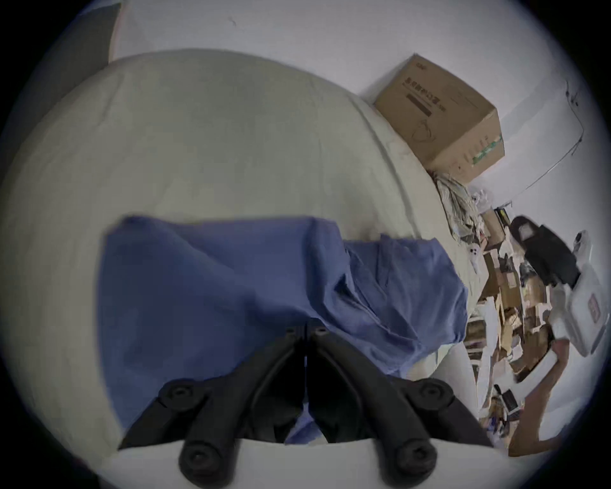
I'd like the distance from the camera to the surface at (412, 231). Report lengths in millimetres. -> 301 mm
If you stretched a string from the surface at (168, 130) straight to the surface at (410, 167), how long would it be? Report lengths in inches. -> 25.5 in
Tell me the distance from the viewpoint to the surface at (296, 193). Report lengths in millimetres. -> 202 mm
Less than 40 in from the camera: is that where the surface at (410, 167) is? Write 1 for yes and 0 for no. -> 1
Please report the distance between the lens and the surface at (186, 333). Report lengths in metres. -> 0.098 m
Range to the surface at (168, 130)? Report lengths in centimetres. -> 15.5 cm
